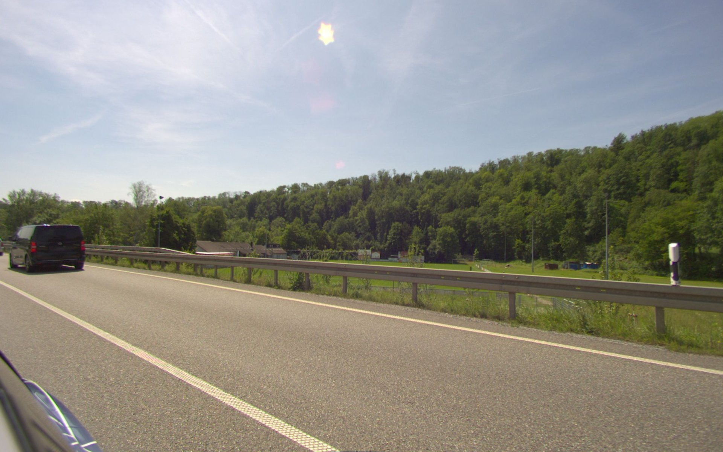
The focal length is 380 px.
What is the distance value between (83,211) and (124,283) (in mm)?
75176

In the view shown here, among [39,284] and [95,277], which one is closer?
[39,284]

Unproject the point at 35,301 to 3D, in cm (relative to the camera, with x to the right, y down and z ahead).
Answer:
(-724, 169, 850)

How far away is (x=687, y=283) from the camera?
189 inches

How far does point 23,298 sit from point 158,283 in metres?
3.22

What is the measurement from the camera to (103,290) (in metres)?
10.3

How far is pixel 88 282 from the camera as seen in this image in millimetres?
12077

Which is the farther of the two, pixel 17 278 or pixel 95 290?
pixel 17 278

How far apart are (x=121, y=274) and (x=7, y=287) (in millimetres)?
3884

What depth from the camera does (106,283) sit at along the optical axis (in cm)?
1193

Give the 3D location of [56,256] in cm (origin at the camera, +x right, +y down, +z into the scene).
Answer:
(-1115, 116, 1400)

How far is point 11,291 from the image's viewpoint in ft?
32.8

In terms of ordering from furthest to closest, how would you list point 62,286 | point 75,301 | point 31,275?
1. point 31,275
2. point 62,286
3. point 75,301

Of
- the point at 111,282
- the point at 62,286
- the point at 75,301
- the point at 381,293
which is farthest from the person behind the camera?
the point at 381,293

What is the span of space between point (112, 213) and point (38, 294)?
241 ft

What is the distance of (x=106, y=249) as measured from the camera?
788 inches

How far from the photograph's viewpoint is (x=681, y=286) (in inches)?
194

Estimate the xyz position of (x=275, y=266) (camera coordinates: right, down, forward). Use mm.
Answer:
(-2307, 1163, 10749)

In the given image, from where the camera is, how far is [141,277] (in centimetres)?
1329

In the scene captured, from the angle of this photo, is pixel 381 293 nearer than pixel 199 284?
No

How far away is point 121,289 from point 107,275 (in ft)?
17.1

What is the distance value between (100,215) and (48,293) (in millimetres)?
70337

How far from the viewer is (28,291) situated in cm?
1017
